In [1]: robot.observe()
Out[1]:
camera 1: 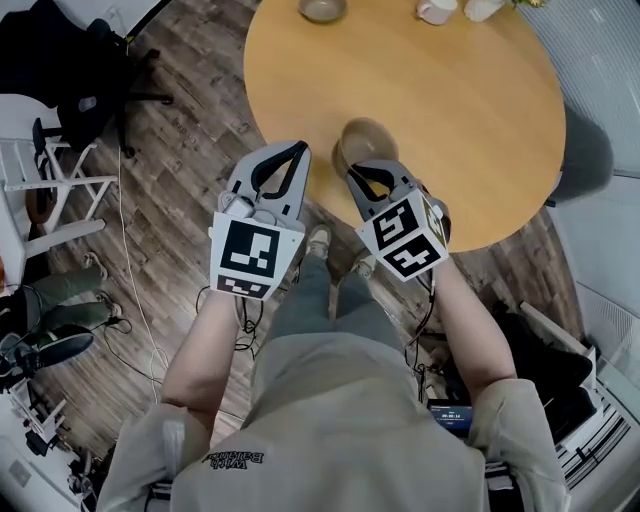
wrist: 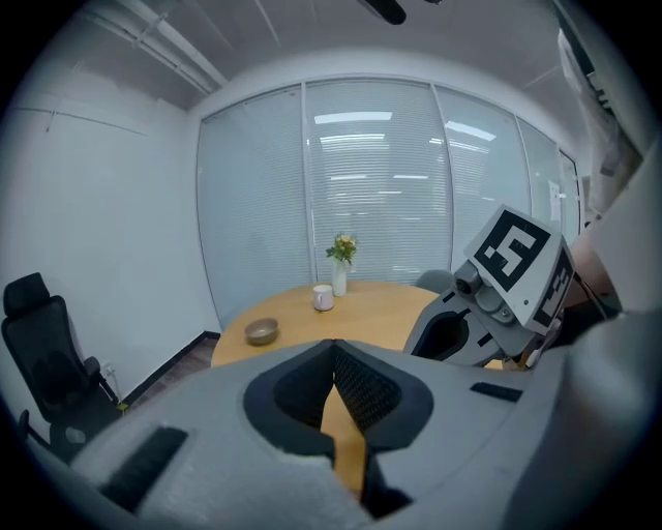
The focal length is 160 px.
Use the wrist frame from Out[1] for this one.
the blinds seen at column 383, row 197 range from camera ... 0.998 m
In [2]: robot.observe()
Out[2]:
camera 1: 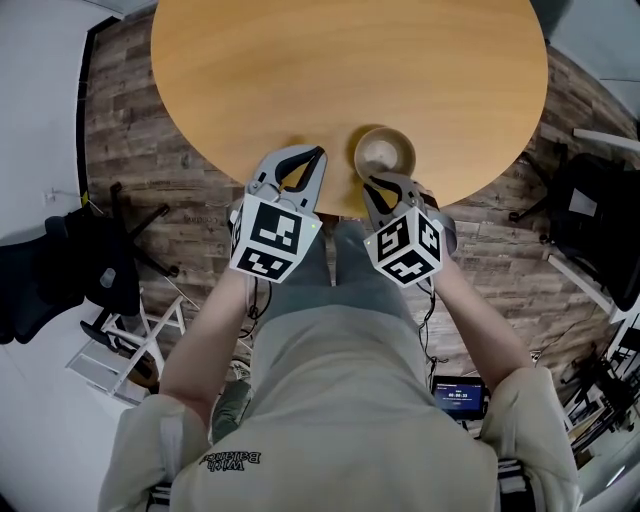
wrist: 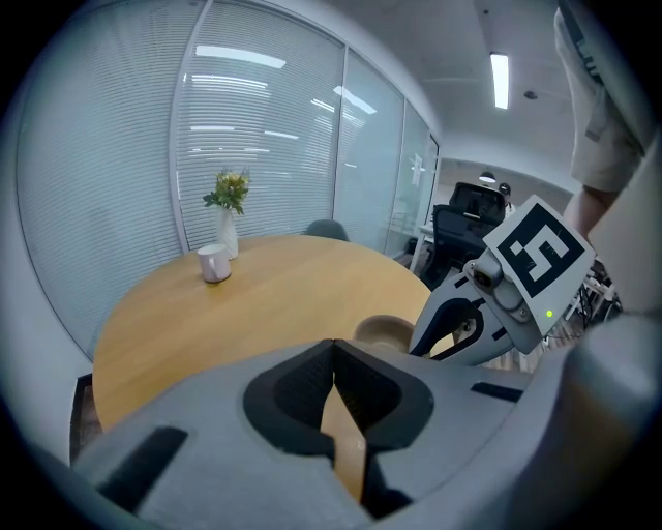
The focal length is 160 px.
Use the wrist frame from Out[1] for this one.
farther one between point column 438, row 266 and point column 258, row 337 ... point column 438, row 266
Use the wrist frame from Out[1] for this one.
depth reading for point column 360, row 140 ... 0.920 m
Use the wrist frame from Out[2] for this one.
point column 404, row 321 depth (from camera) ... 0.254 m
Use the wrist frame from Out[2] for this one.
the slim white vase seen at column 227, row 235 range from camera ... 0.501 m
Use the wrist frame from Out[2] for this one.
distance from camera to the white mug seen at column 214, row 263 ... 0.373 m
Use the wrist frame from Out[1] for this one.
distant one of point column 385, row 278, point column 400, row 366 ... point column 385, row 278
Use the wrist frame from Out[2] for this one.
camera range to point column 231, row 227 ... 0.507 m
